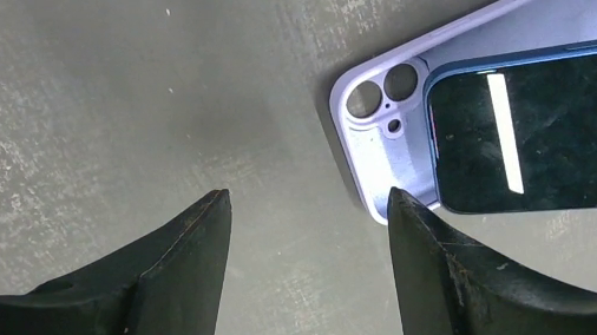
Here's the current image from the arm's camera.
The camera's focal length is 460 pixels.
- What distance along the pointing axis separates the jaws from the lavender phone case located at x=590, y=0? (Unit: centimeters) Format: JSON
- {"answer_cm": 10.2}
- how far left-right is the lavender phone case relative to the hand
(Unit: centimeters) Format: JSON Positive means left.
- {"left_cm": -12.7}
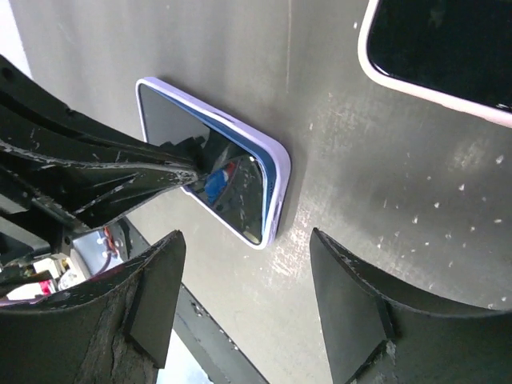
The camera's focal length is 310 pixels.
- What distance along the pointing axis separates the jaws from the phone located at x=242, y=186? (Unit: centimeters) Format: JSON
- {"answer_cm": 4.7}
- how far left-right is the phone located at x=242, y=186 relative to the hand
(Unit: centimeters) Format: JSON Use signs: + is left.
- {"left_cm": 0.4}
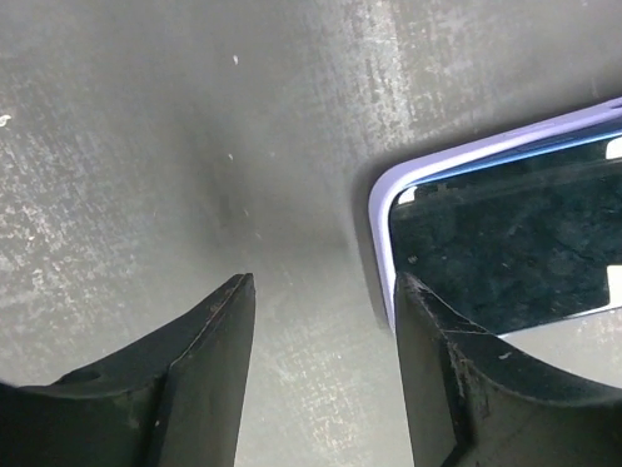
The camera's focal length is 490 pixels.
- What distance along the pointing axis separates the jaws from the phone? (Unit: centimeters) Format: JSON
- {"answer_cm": 3.0}
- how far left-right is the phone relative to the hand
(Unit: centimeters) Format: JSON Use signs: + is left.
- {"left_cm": -8.8}
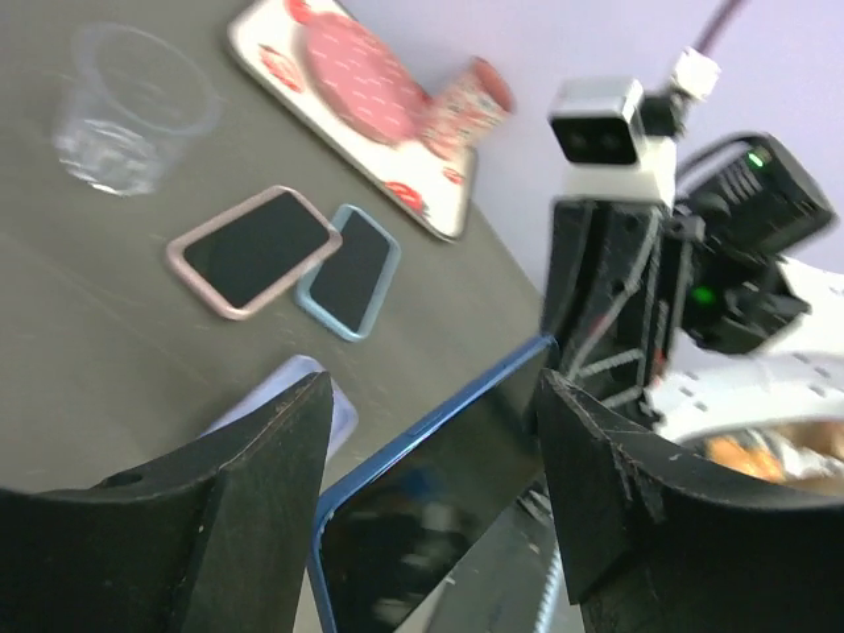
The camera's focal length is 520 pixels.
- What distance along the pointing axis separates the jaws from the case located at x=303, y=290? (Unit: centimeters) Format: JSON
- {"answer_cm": 23.1}
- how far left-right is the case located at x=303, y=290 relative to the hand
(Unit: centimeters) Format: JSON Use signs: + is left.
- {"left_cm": 11.4}
